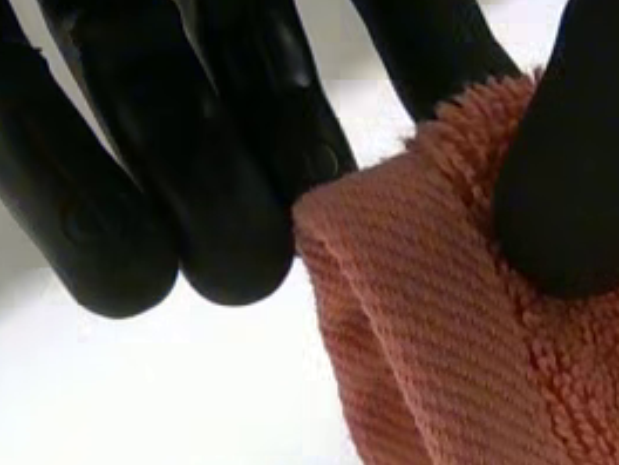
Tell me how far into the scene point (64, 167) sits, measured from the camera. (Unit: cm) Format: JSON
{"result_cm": 11.7}
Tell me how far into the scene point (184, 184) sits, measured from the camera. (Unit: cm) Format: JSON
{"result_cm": 12.1}
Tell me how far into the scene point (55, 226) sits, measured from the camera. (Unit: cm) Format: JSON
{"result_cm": 11.7}
